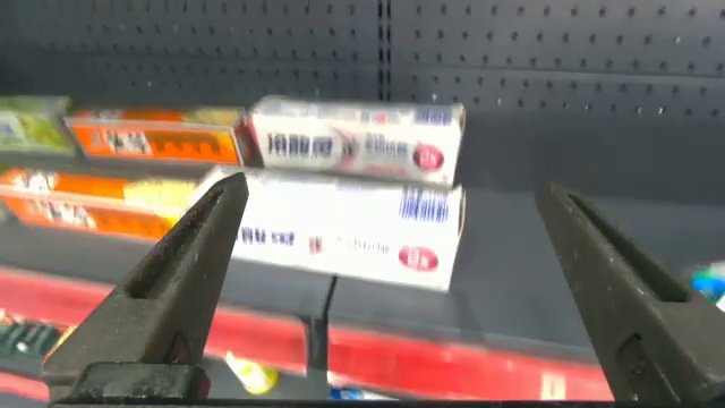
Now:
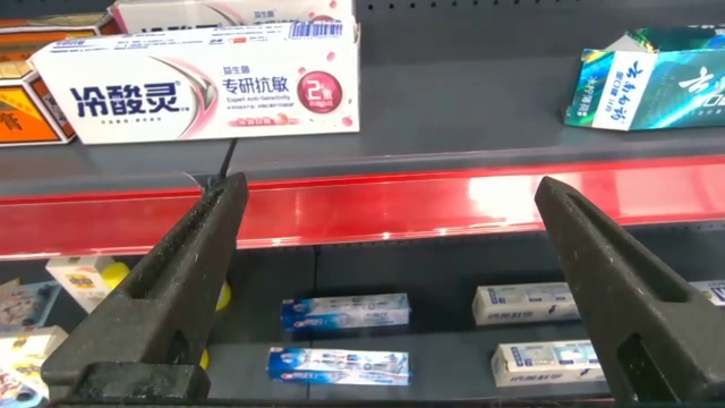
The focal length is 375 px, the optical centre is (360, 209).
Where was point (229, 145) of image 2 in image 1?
[330, 282]
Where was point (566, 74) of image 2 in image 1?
[676, 239]
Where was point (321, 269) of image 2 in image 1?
hidden
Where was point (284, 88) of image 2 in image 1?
[386, 252]
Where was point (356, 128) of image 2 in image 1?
[445, 285]
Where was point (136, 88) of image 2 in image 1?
[263, 230]
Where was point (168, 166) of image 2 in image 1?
[280, 296]
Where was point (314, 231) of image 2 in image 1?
[392, 379]
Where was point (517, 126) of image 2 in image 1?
hidden
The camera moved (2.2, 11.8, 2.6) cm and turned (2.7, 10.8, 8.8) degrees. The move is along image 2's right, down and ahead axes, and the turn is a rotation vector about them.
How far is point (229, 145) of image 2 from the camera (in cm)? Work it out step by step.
In image 1: (330, 282)
Lens distortion: small
Corrected for the turn = (330, 282) rotated by (-2.7, -10.8, -8.8) degrees = (270, 313)
Disparity in y = 313 − 145 = 168 px
Pixels from centre = 313 − 209 = 104 px
Depth = (focal length × move down − pixels from centre × move ahead) / disparity = (375 × 11.8 − 104 × 2.6) / 168 = (4425 − 270.4) / 168 = 4154.6 / 168 = 24.7 cm
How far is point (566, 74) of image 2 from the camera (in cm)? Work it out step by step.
In image 1: (676, 239)
Lens distortion: small
Corrected for the turn = (676, 239) rotated by (-2.7, -10.8, -8.8) degrees = (573, 214)
Disparity in y = 214 − 74 = 140 px
Pixels from centre = 214 − 209 = 5 px
Depth = (focal length × move down − pixels from centre × move ahead) / disparity = (375 × 11.8 − 5 × 2.6) / 140 = (4425 − 13) / 140 = 4412 / 140 = 31.5 cm
